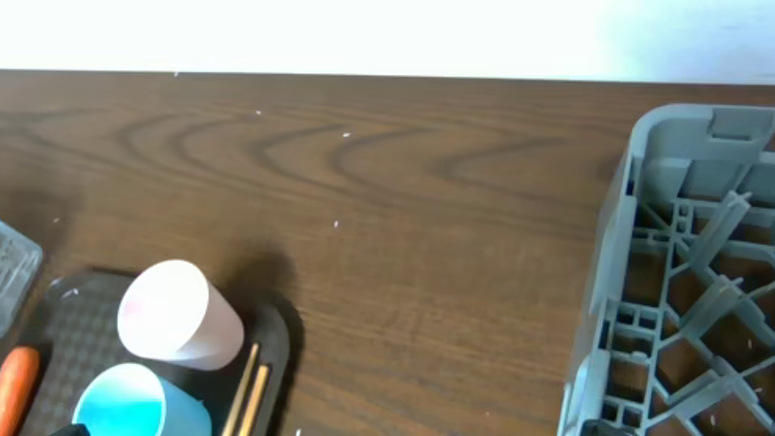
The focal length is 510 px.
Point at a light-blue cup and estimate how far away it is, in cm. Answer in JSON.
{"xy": [160, 428], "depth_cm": 33.9}
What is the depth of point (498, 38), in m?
0.438
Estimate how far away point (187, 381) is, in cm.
44.2
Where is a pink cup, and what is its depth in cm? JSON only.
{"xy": [178, 319], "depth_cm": 38.4}
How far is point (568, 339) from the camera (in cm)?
36.6
